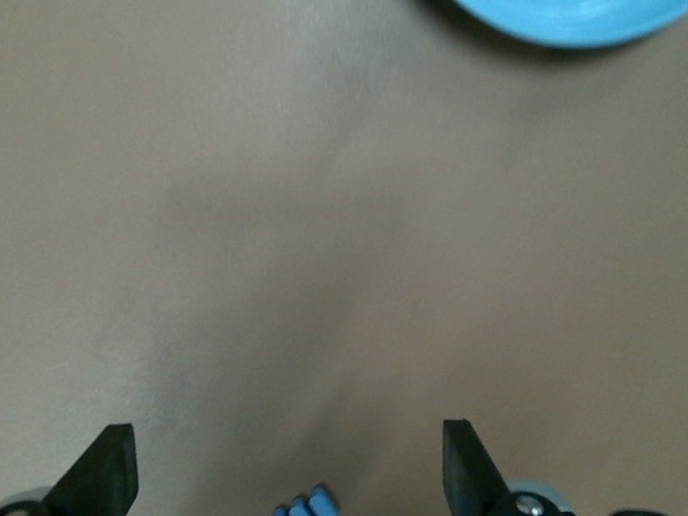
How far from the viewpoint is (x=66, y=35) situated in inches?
10.04

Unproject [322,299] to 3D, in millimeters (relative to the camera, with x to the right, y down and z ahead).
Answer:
(-12, 23, 296)

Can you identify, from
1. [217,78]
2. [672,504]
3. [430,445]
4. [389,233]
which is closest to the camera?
[217,78]

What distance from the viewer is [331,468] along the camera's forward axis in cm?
32.0

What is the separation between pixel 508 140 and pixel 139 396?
0.254m

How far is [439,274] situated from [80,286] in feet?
0.661

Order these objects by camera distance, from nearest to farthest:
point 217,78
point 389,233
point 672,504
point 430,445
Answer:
1. point 217,78
2. point 389,233
3. point 430,445
4. point 672,504

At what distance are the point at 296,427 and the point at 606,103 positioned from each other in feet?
0.832

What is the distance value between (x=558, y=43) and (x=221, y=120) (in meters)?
0.172

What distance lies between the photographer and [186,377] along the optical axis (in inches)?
11.82

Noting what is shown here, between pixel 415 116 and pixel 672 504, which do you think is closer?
pixel 415 116

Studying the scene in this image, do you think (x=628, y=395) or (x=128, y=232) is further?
(x=628, y=395)

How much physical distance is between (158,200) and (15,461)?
18.1 cm

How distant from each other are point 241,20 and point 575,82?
0.591 ft

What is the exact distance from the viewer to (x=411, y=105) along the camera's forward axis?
27.6 cm

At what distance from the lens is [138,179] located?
27.4 centimetres

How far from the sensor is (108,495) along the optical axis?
0.425 ft

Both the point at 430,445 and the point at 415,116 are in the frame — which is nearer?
the point at 415,116

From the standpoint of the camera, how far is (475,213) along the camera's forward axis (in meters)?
0.292

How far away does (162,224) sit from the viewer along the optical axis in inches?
11.02

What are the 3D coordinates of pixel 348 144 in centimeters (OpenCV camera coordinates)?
(0.2, -6.1, 27.8)

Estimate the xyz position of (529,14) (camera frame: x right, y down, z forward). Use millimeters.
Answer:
(92, -121, 256)

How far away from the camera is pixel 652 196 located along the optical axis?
29.8 cm
